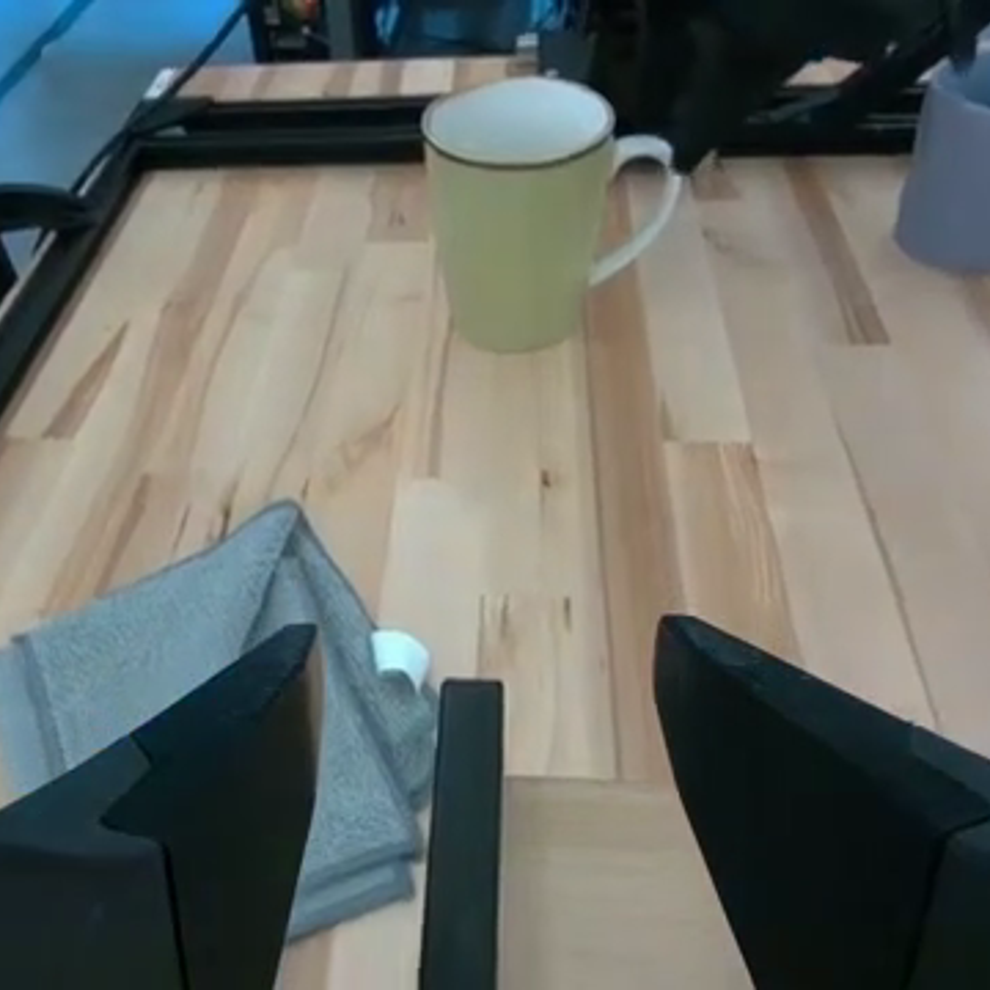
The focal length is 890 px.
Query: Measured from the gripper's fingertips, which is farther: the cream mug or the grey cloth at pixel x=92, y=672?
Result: the cream mug
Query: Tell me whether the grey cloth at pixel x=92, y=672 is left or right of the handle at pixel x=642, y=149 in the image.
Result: left
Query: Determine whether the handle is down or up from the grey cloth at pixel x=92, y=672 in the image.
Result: up
